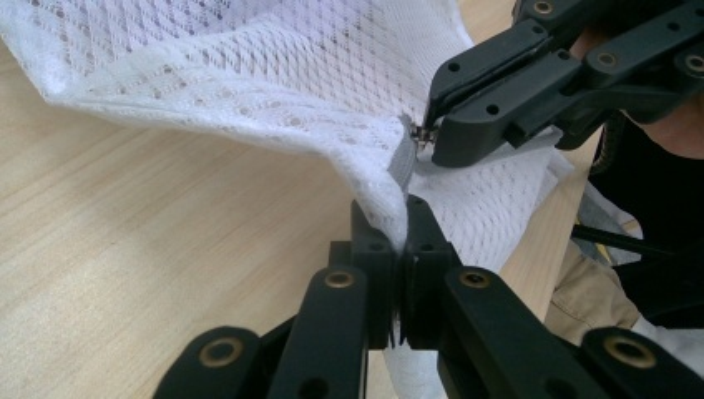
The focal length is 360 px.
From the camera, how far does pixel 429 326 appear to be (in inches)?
3.10

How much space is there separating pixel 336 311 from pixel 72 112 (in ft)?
0.478

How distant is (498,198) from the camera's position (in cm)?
19.0

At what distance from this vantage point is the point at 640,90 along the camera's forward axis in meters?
0.105

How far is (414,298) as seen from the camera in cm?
7.8

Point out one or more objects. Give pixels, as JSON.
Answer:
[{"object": "mesh bag", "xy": [274, 92]}]

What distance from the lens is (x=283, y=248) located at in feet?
0.528

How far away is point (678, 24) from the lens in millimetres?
106

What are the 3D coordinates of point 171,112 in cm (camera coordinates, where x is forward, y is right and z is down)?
(11.6, -5.8, -2.8)

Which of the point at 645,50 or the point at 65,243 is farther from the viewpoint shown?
the point at 65,243

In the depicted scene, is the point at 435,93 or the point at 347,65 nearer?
the point at 435,93

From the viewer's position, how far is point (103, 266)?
0.127m

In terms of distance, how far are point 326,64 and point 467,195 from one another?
0.104 meters

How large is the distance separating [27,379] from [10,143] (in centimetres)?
8.1

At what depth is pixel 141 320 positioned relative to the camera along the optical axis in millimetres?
127

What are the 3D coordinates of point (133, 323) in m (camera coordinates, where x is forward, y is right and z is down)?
(0.125, -0.077, 0.043)

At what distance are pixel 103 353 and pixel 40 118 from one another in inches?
3.59

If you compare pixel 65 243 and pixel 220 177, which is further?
pixel 220 177
